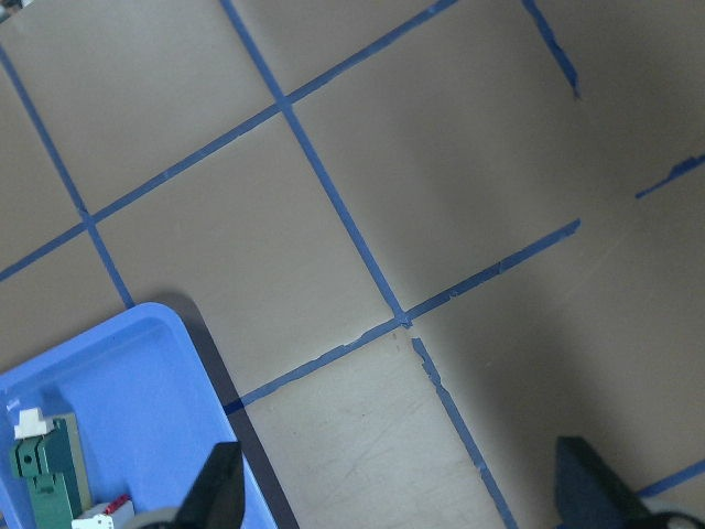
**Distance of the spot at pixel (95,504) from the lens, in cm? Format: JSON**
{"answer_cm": 52.2}

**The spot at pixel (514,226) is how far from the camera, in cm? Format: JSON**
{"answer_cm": 47.4}

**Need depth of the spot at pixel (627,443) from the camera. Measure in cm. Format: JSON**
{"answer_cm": 46.2}

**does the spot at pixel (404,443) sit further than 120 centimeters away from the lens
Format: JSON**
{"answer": false}

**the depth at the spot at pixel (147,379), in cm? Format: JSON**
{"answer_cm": 51.5}

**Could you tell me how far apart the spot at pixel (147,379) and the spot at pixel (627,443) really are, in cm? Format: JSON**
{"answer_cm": 46.4}

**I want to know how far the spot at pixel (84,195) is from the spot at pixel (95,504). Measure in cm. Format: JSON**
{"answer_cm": 31.8}

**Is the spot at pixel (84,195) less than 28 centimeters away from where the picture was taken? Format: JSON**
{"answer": false}

